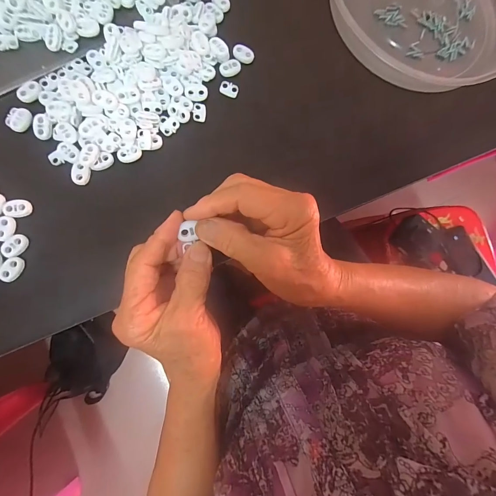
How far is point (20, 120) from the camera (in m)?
0.265
